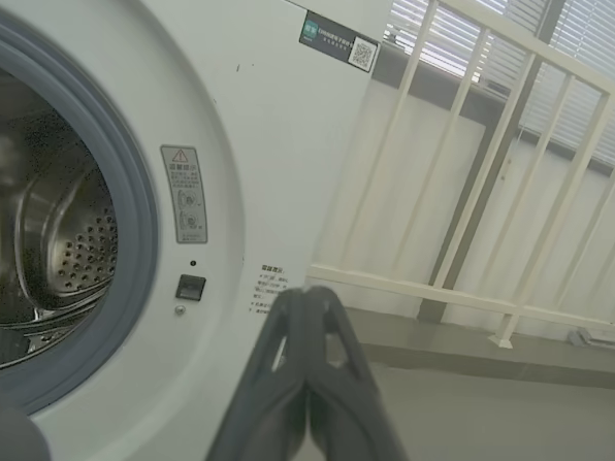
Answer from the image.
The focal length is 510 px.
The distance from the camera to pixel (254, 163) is 39 centimetres.
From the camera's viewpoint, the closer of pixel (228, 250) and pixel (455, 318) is pixel (228, 250).
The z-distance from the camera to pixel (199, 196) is 39 centimetres.
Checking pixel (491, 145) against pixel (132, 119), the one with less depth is pixel (132, 119).
